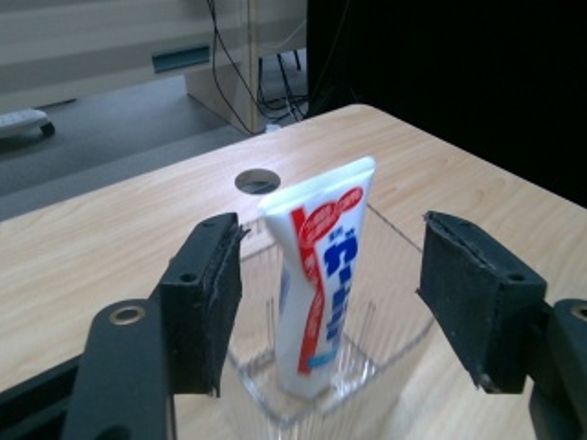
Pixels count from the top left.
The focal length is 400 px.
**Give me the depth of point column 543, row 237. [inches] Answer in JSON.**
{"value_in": 14.9}

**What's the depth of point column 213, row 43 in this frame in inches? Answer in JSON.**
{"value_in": 57.2}

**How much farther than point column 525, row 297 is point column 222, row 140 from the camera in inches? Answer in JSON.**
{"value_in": 67.2}

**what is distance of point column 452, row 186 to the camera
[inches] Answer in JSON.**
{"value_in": 17.3}

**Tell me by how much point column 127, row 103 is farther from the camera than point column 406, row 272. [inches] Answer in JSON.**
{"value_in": 72.3}

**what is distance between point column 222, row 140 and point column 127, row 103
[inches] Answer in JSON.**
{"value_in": 25.7}

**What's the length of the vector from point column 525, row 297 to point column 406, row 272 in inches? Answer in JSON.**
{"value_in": 5.4}

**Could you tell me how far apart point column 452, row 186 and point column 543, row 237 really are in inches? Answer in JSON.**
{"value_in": 4.1}

